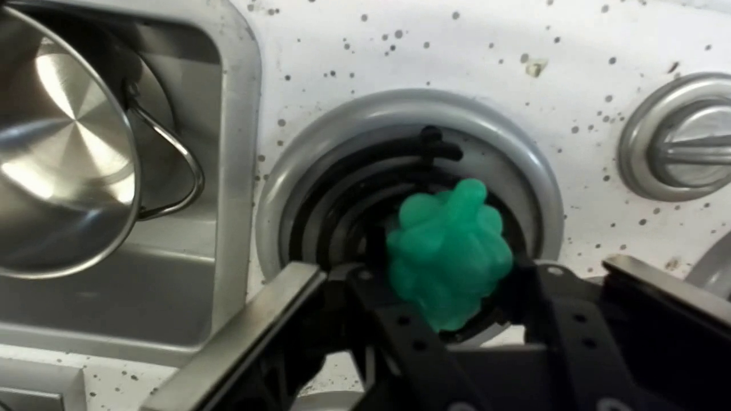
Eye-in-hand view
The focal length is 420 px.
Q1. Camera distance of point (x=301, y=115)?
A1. Around 165 millimetres

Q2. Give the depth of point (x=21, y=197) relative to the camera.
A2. Around 209 millimetres

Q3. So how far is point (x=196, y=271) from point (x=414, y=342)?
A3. Around 175 millimetres

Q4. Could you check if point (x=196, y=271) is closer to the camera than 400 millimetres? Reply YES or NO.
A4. YES

